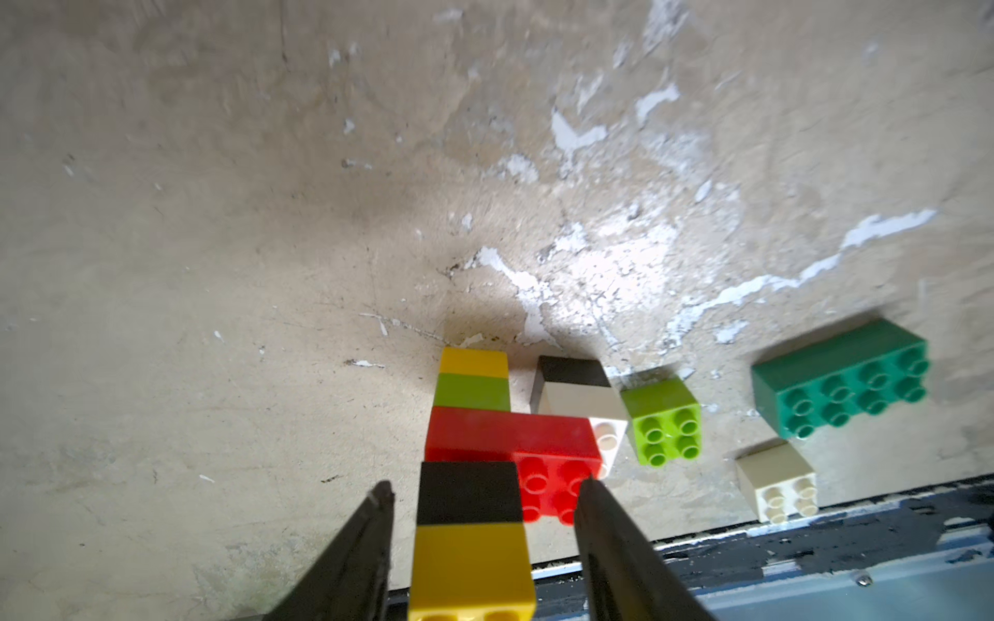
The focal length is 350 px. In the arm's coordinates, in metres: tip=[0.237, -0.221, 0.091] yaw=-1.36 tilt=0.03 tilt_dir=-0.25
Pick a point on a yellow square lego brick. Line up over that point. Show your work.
Yellow square lego brick: at (471, 574)
Going straight down, the gripper lands at: (491, 338)
Offset right in the image ≈ -0.007 m
Offset up in the image ≈ -0.012 m
Image right, in the arm's axes = (cos(yaw), sin(yaw)) = (cos(-1.36), sin(-1.36)) = (0.209, -0.978)
Image up, in the arm's axes = (-sin(yaw), cos(yaw)) = (0.978, 0.209)
Move = offset right × image right + offset up × image up = -0.007 × (0.209, -0.978) + (-0.012) × (0.978, 0.209) = (-0.013, 0.004) m
Goal = tip + move = (0.237, -0.221) + (-0.013, 0.004) = (0.224, -0.217) m
Length of the move = √((-0.013)² + 0.004²) = 0.014 m
Lined up already (within 0.02 m)? 0.014 < 0.02, so yes
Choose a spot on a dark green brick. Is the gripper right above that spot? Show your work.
Dark green brick: at (861, 371)
Going straight down, the gripper lands at: (491, 338)
Offset right in the image ≈ 0.169 m
Offset up in the image ≈ -0.009 m
Image right, in the arm's axes = (cos(yaw), sin(yaw)) = (cos(-1.36), sin(-1.36)) = (0.209, -0.978)
Image up, in the arm's axes = (-sin(yaw), cos(yaw)) = (0.978, 0.209)
Move = offset right × image right + offset up × image up = 0.169 × (0.209, -0.978) + (-0.009) × (0.978, 0.209) = (0.027, -0.167) m
Goal = tip + move = (0.237, -0.221) + (0.027, -0.167) = (0.264, -0.388) m
Length of the move = √(0.027² + (-0.167)²) = 0.169 m
Lined up (within 0.02 m)? 0.169 ≥ 0.02, so no
